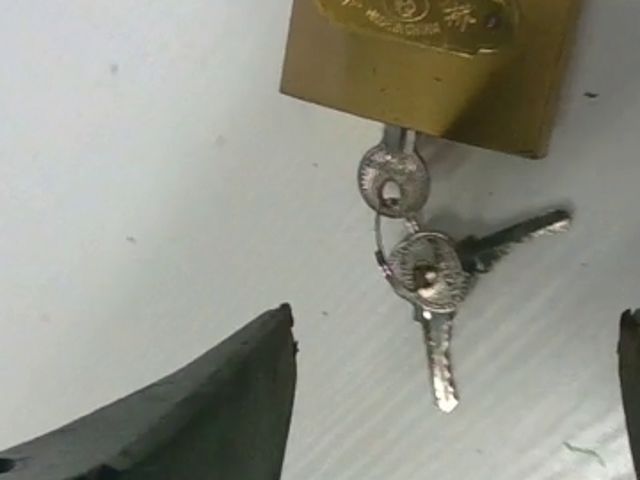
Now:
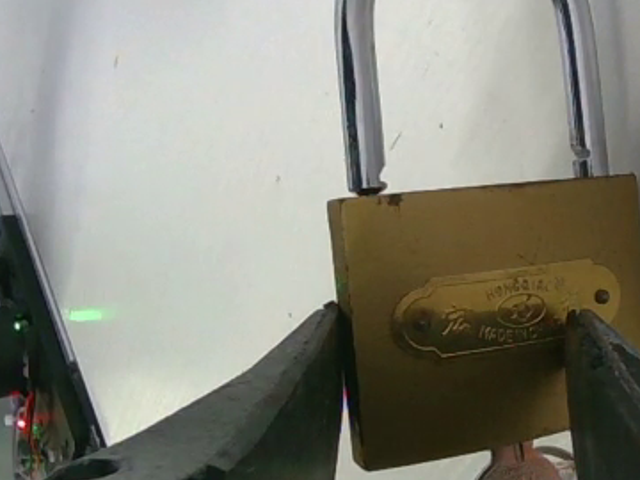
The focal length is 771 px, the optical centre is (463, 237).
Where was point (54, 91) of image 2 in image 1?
out of view
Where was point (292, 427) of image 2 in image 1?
on the gripper
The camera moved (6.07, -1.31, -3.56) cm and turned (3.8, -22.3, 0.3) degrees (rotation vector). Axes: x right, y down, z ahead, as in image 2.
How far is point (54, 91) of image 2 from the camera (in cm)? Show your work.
Same point in image 1: out of view, so can't triangulate
Estimated depth ≈ 46.0 cm
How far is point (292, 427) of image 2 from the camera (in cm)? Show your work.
Same point in image 1: it moves with the camera, so can't triangulate
Estimated depth ≈ 9.8 cm
